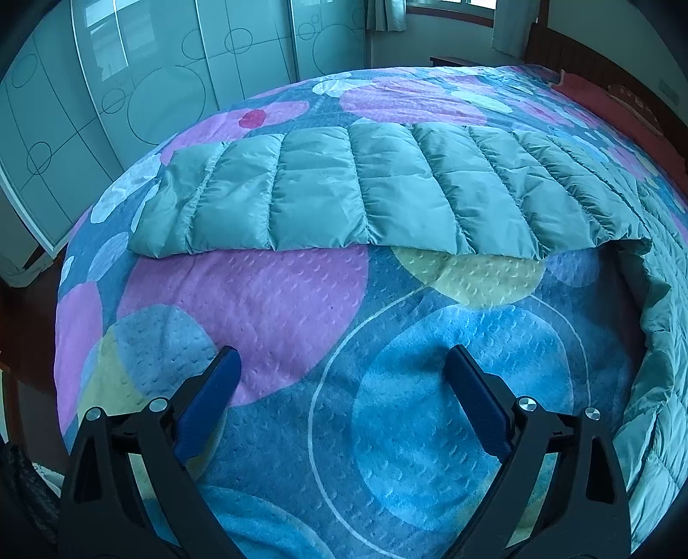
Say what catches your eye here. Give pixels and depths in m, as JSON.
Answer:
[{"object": "pale green quilted puffer jacket", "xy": [344, 189], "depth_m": 0.146}, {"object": "bed", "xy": [267, 310], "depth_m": 0.118}]

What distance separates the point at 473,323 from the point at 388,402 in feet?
0.177

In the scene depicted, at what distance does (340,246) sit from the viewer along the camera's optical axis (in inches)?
5.03

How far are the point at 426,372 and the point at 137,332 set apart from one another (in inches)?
5.87

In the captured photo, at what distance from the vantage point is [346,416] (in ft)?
0.301

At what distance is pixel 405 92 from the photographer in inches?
11.30

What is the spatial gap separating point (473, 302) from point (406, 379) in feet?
0.166

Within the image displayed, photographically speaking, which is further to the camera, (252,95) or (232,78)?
(252,95)

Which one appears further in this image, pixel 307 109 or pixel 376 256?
pixel 307 109

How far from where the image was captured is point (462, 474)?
0.075 metres

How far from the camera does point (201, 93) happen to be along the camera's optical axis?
115.3cm

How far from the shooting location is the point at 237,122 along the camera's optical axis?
9.62 inches

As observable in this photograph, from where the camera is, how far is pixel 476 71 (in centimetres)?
52.6

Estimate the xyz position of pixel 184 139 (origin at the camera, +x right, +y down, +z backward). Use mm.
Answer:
(-191, -165, -241)

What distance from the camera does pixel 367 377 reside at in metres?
0.101

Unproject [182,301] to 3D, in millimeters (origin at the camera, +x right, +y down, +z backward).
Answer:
(-86, 12, -122)

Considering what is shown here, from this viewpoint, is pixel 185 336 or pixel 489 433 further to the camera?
pixel 185 336

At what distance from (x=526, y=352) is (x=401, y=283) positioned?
73 millimetres
